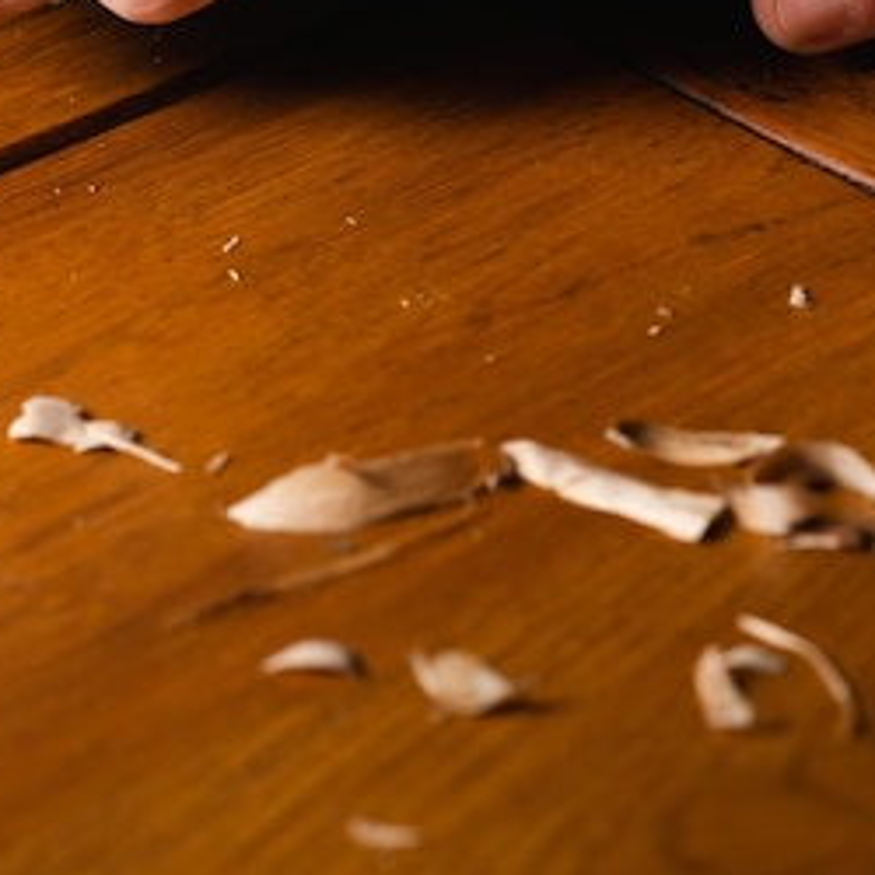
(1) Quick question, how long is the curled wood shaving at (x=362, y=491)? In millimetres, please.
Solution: 37 millimeters
